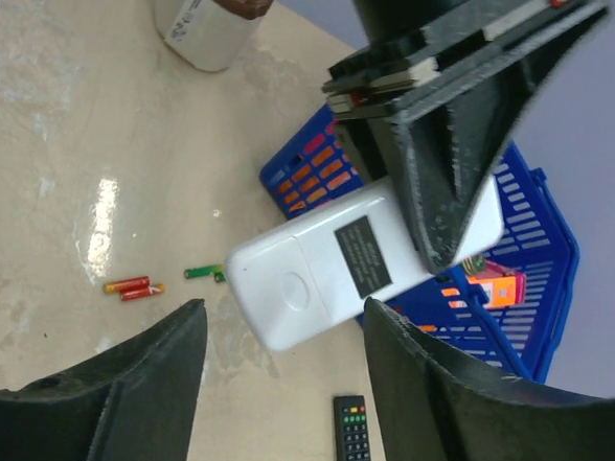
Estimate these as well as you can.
<question>How far is the long black remote at (354,452) laterally from where the fingertips are?
[a] 8.1 centimetres left
[b] 8.1 centimetres right</question>
<answer>b</answer>
<question>What's the remaining forward stroke to the long black remote at (354,452)?
[a] 1.8 centimetres
[b] 3.2 centimetres
[c] 5.5 centimetres</question>
<answer>c</answer>
